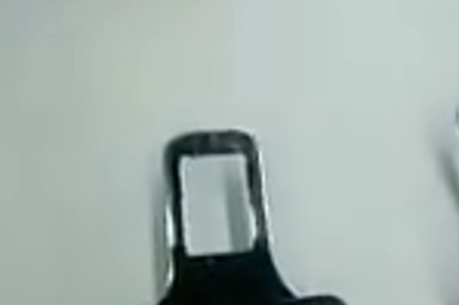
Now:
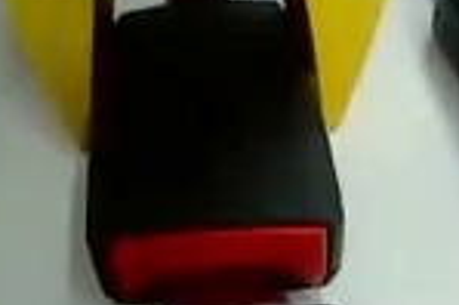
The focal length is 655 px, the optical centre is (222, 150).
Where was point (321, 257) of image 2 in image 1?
out of view
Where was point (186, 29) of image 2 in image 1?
out of view
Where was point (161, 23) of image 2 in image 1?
out of view
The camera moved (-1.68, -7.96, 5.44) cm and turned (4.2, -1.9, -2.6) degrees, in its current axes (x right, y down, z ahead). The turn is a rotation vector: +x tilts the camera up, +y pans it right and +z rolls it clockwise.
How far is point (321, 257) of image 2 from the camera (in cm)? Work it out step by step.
In image 1: out of view, so can't triangulate
Depth ≈ 13.1 cm
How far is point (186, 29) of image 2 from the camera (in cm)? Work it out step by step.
In image 1: out of view, so can't triangulate
Depth ≈ 15.8 cm
